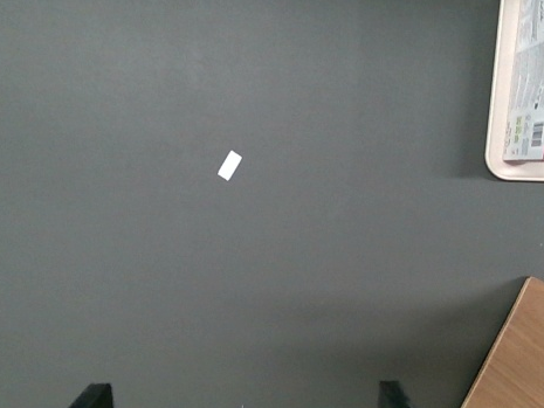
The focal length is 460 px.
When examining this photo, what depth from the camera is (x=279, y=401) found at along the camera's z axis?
648mm

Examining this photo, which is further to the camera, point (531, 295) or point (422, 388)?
point (422, 388)

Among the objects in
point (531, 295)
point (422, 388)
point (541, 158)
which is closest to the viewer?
point (541, 158)

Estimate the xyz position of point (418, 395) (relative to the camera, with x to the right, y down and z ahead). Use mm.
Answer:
(217, 284, 648)

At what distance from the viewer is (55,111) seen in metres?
0.61

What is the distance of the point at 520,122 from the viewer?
0.60 meters

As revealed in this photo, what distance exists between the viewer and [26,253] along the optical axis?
2.064ft

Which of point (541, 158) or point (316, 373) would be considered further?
point (316, 373)

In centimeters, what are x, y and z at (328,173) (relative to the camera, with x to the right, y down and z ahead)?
(7.6, -4.1, 62.3)

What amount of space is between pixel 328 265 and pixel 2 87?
0.50 metres

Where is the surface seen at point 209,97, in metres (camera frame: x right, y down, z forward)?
(-0.082, -0.140, 0.614)

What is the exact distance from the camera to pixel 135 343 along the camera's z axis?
0.64m

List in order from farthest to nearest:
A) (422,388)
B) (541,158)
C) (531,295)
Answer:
(422,388), (531,295), (541,158)

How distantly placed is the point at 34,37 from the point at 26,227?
0.25 meters

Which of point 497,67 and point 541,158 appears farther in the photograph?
point 497,67

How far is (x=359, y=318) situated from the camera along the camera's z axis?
63.9 cm

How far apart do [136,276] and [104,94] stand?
0.818 feet

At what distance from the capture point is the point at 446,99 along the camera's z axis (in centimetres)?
61.6

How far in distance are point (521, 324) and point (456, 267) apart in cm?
11.1

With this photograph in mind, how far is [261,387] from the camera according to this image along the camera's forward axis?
64.6 cm

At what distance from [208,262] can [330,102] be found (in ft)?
0.90

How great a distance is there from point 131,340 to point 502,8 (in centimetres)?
67.5

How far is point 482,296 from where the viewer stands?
636 millimetres
